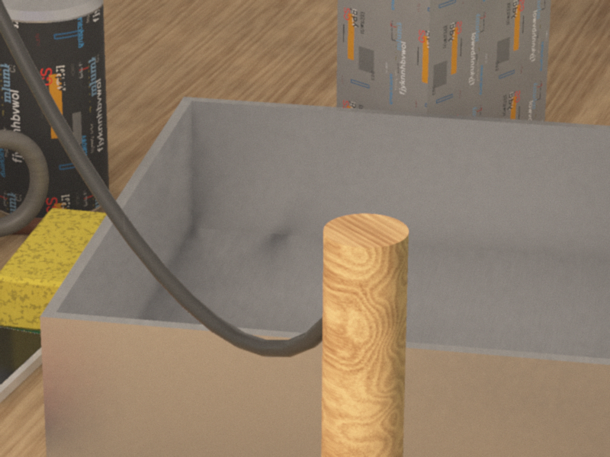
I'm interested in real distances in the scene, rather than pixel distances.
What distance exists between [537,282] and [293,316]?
5.21 inches

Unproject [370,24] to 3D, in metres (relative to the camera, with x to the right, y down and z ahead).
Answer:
(0.035, -0.110, 1.251)

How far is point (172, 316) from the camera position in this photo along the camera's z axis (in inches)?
45.34

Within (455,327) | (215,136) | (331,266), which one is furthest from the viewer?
(215,136)

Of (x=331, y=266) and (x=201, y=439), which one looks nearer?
(x=331, y=266)

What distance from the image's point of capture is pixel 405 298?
2.166 feet

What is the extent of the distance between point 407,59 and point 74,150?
47.8cm

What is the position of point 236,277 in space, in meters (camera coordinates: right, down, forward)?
(-0.035, 0.025, 1.194)

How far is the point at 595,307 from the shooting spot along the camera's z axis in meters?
1.16

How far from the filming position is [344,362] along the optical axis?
661 mm

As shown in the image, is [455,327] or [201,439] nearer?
[201,439]

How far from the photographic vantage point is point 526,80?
1.30m

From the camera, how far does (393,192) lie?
122.3 centimetres

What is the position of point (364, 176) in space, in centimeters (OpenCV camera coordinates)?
(3.1, -2.8, 122.3)

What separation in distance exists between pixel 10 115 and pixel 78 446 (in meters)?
0.29

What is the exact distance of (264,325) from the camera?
114.3cm

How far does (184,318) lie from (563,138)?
0.719 ft

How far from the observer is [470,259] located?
1.22 meters

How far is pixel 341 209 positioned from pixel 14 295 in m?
0.20

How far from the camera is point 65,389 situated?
3.264ft

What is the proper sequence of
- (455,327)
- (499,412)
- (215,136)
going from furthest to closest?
(215,136) > (455,327) > (499,412)

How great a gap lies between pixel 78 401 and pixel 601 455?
22.4 cm

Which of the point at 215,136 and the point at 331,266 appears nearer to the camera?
the point at 331,266
